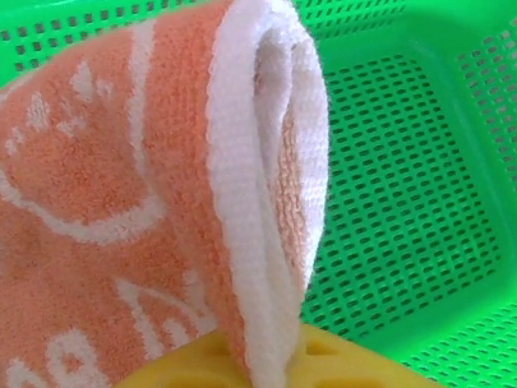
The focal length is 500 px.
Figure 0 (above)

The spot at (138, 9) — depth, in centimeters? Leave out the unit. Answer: 23.5
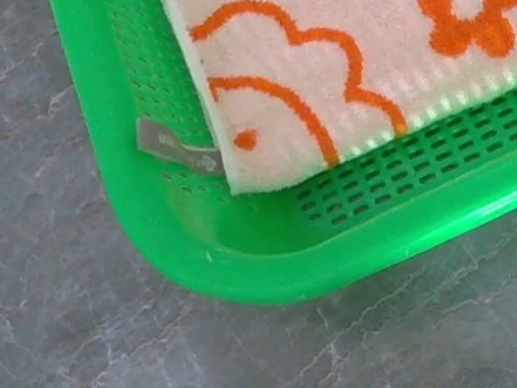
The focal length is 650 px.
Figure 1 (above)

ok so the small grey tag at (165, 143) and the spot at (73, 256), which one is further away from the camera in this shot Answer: spot at (73, 256)
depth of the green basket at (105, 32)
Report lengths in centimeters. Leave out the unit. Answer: 27.7
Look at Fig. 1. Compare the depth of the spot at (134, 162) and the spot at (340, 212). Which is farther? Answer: spot at (340, 212)
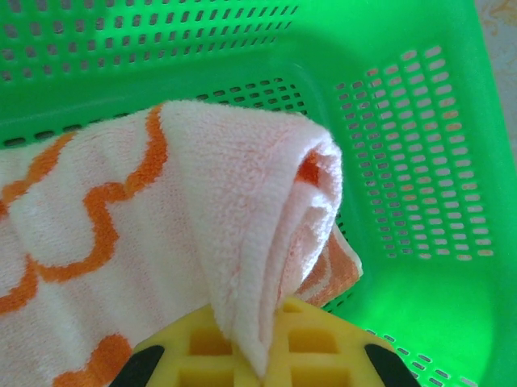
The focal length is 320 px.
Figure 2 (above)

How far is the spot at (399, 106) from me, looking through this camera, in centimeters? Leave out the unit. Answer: 19.8
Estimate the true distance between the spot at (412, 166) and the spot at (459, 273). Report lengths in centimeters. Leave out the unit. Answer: 7.4
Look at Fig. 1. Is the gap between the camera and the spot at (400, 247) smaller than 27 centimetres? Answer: Yes.
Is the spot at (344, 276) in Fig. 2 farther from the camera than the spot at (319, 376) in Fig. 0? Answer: Yes.
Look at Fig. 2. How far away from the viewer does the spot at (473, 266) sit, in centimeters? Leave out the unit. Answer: 19.3
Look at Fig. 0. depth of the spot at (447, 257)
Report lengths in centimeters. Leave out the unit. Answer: 33.2
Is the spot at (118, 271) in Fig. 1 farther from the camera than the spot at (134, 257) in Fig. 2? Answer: Yes.
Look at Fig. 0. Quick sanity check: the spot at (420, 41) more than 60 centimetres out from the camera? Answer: No.
